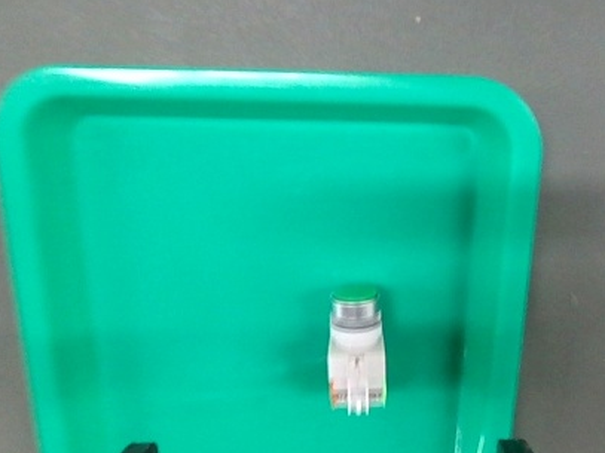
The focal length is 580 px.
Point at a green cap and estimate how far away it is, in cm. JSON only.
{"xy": [356, 294], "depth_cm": 30.9}
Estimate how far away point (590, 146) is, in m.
0.306
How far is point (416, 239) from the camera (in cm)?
31.8
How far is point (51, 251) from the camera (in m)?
0.297
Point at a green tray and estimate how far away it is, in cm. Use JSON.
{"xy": [30, 272], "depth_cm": 29.1}
